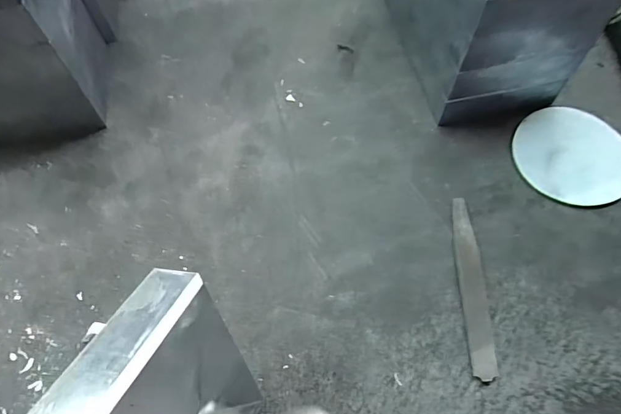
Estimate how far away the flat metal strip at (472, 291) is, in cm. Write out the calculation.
Opposite edges: (459, 198), (486, 384)
Real size ≈ 16.4 cm
Size in the image = √((486 - 459)² + (384 - 198)²) = 188 px
Focal length ≈ 410 px
Distance from the camera = focal length × real size / size in the image = 410 × 16.4 / 188 = 35.8 cm
